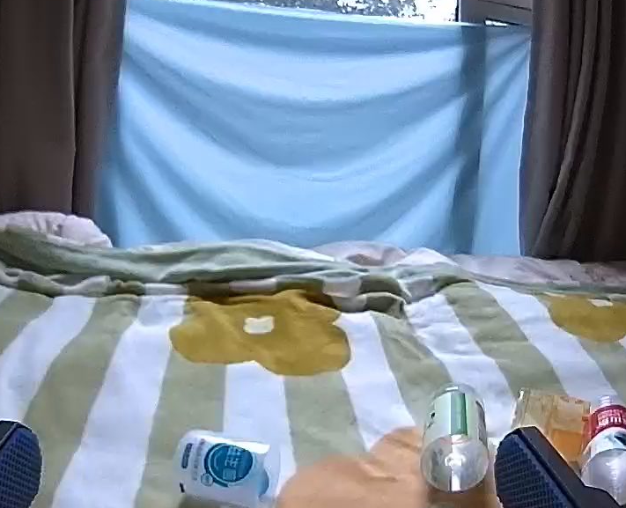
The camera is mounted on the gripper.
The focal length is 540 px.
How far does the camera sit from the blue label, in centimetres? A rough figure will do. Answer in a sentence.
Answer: The distance between the lens and the blue label is 41 cm.
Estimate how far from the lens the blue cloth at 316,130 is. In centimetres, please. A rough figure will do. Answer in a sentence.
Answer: Seen from the camera, the blue cloth at 316,130 lies at a depth of 130 cm.
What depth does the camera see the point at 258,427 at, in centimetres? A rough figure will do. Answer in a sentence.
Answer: The camera is separated from the point at 258,427 by 56 cm.
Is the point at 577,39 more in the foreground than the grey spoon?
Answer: I can't spot any grey spoon.
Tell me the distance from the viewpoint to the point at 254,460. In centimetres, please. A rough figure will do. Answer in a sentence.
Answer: The point at 254,460 has a depth from the camera of 41 cm.
